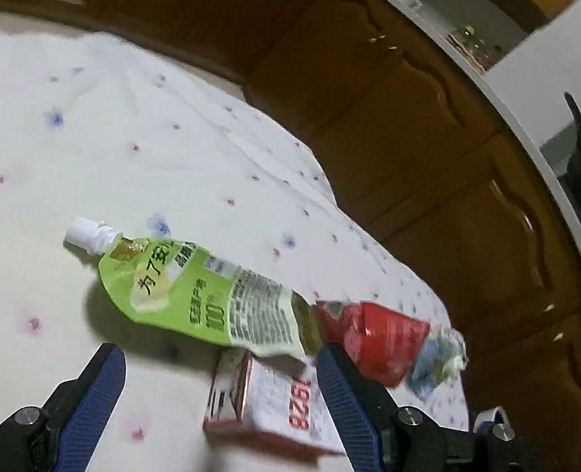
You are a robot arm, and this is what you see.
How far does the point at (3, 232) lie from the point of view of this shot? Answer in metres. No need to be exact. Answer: 0.13m
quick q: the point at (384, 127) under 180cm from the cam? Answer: yes
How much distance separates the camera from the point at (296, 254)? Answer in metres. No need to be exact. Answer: 0.28m
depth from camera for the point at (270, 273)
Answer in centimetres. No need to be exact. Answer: 25cm
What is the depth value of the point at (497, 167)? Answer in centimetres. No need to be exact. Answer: 75cm
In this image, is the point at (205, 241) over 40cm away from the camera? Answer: no
